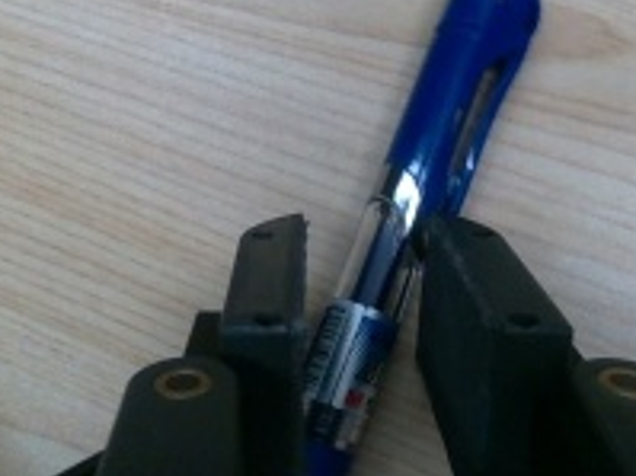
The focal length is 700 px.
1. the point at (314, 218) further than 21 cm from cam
no
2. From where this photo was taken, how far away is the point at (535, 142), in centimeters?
12.0 cm
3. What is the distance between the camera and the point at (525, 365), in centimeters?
7.3 cm
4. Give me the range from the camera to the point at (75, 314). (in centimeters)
11.3 cm
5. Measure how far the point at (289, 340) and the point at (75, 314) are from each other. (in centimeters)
5.5 cm
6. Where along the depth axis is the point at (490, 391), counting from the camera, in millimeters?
74 mm
